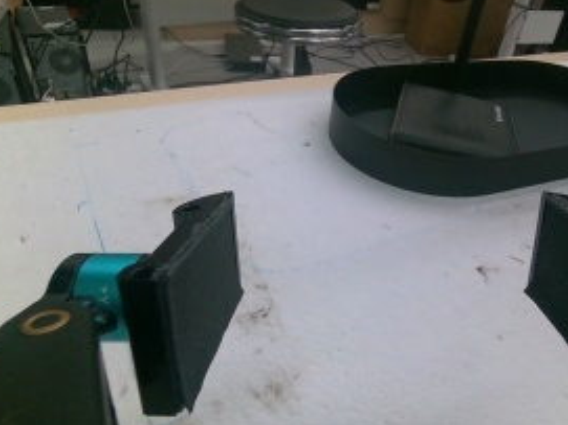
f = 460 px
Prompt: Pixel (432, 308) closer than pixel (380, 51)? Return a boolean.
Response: true

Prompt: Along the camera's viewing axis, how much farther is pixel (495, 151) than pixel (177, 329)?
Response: 0.228m behind.

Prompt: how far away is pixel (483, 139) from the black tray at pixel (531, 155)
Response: Close to 0.044m.

